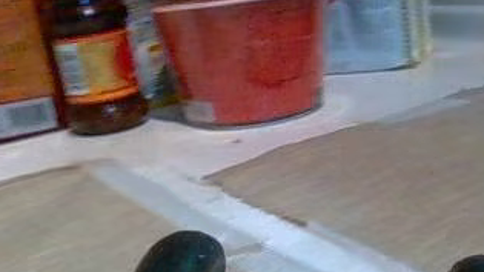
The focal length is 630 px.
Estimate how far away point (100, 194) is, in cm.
33.8
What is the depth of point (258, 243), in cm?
25.8
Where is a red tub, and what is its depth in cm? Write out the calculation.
Position in the image: (246, 53)
Edges: (175, 69), (324, 46)
Size in the image = sqrt((324 - 175)^2 + (69 - 46)^2) = 151 px
Physical size ≈ 10.5 cm
Depth = focal length * physical size / size in the image = 630 * 10.5 / 151 = 43.8 cm
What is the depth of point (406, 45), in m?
0.532
